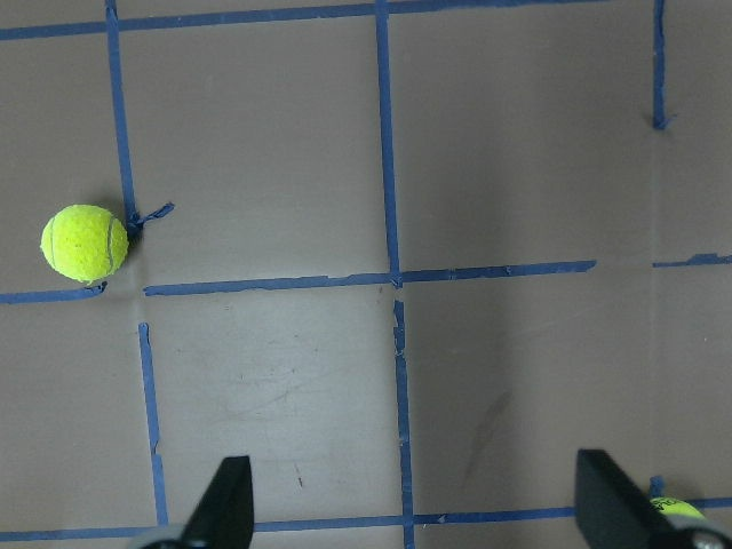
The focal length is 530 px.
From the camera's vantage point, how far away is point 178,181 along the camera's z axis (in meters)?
0.483

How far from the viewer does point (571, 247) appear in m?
0.487

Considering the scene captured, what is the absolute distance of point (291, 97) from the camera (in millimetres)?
474

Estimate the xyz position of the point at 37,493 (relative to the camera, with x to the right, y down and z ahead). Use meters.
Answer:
(-0.328, 0.216, 0.517)

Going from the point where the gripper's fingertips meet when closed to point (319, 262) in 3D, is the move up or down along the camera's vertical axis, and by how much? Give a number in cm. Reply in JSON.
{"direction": "up", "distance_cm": 6.9}

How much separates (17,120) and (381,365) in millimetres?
401

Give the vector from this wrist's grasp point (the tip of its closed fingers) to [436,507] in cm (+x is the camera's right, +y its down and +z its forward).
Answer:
(5.2, 16.9, 35.4)

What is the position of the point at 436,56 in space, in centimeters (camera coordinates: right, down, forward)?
(5.8, -19.3, 47.0)

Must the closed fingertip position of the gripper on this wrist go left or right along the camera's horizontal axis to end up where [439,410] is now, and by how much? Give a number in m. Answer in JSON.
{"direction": "right", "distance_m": 0.054}

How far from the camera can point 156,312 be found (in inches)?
19.53

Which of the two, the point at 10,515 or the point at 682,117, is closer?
the point at 682,117

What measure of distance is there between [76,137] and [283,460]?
35.6cm

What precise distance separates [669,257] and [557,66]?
202 mm

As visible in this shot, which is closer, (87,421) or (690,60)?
(690,60)

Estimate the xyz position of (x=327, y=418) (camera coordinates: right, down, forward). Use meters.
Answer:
(-0.041, 0.138, 0.506)

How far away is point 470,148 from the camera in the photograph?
0.478 metres

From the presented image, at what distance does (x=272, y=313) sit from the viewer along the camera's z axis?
495 mm

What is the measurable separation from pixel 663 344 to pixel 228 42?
0.486 metres

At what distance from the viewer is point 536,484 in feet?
1.677

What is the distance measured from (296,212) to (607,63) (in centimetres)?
30.8

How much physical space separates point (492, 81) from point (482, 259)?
0.521 ft

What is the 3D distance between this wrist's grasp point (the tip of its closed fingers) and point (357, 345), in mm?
339

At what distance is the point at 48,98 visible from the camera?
1.560 ft

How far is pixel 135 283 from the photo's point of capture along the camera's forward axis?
0.493 m

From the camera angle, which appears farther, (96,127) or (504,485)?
(504,485)
